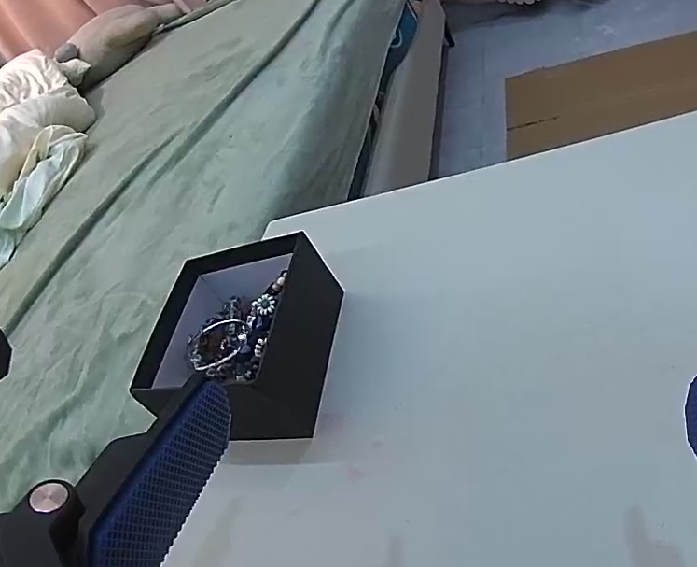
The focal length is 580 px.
estimated 3D distance, the point at (630, 490) to the point at (648, 304): 4 in
estimated depth of the point at (172, 262): 22 in
the point at (648, 304) range from camera: 11 in
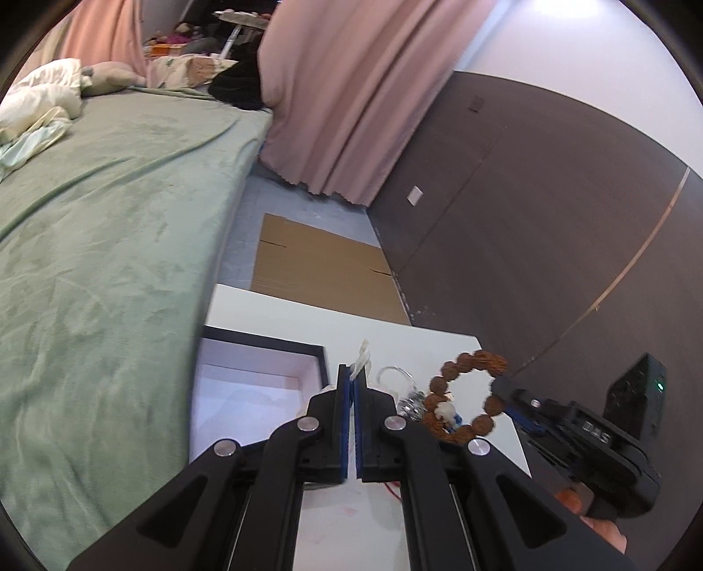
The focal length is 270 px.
estimated 3D distance, the point at (383, 514) to the point at (371, 129): 63 in
estimated depth of the point at (371, 129): 51 in
the point at (236, 377) range from camera: 9 in
